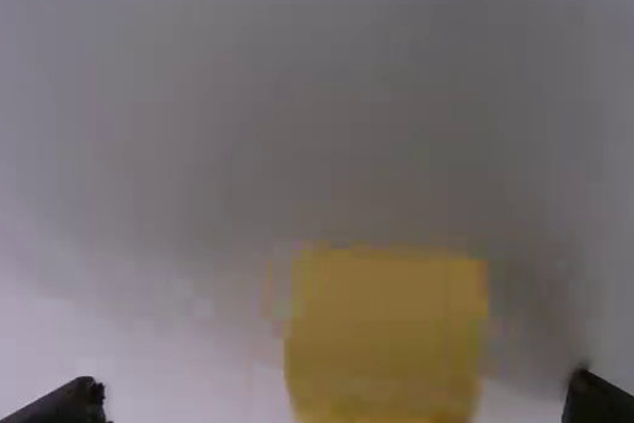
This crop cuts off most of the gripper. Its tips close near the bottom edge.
The sideways correction needed to align the end effector with the yellow block @ (387, 343) is 0.3 in to the right.
The yellow block @ (387, 343) has a depth from the camera of 3.1 in.
